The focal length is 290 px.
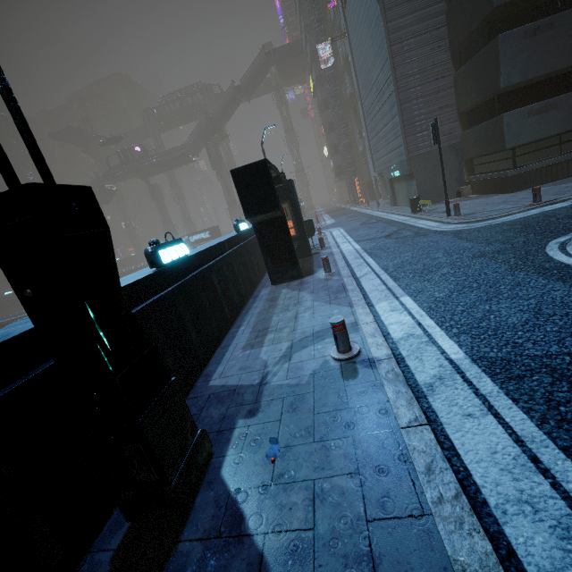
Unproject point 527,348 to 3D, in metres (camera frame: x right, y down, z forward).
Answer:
(2.93, 0.75, 3.46)

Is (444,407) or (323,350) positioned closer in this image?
(444,407)

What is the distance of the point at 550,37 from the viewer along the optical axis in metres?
11.7

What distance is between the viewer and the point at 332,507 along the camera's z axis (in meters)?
2.36

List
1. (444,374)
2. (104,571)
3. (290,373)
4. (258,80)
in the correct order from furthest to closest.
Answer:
1. (258,80)
2. (290,373)
3. (444,374)
4. (104,571)

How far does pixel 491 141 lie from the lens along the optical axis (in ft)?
45.8

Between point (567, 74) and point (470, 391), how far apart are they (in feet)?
60.1

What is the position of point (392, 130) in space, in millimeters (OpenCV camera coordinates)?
(6856, -10012, 18359)

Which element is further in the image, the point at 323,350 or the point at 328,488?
the point at 323,350

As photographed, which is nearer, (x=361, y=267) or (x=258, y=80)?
(x=361, y=267)

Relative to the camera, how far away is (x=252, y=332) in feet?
21.2

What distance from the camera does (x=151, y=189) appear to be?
61156mm

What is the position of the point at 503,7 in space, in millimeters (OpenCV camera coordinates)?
(9042, -11567, 11883)

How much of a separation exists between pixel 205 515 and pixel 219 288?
4.95m

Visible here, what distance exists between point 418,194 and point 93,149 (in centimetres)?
7951

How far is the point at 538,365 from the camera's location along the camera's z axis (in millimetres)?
3148

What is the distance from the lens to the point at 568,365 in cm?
303

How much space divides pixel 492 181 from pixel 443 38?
26.9ft

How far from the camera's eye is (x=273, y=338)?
582 centimetres

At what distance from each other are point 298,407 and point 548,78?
1891 centimetres

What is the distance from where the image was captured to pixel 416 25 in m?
15.2

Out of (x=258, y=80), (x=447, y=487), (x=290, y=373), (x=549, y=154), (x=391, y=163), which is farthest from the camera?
(x=258, y=80)

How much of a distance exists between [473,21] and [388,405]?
18234mm
